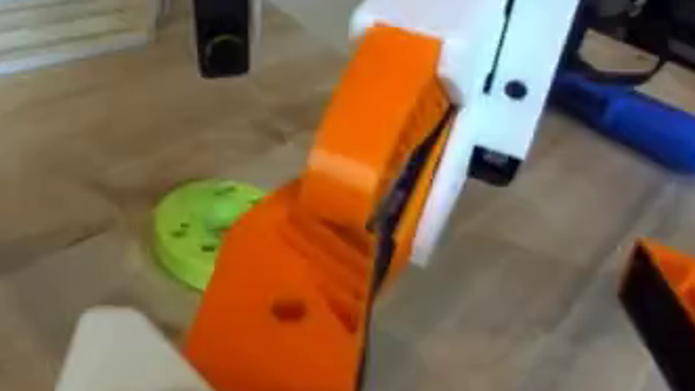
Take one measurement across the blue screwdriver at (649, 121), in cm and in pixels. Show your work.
True span: about 4.4 cm
Opposite edges: (636, 149), (659, 102)
Span in the image = sqrt((659 - 636)^2 + (149 - 102)^2) = 52 px
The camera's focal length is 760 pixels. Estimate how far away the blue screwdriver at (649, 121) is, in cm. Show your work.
Depth = focal length * true span / span in the image = 760 * 4.4 / 52 = 64.3 cm
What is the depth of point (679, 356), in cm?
14.9
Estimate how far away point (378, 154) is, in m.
0.16
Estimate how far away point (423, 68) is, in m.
0.18
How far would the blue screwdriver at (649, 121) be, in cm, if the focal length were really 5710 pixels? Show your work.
Depth = focal length * true span / span in the image = 5710 * 4.4 / 52 = 483.2 cm
